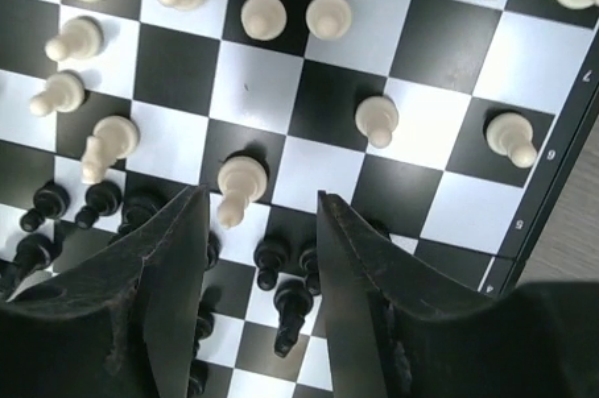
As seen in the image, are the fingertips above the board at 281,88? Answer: No.
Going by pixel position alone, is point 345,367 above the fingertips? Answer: No.
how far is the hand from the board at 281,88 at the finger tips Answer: Something like 5.9 cm.
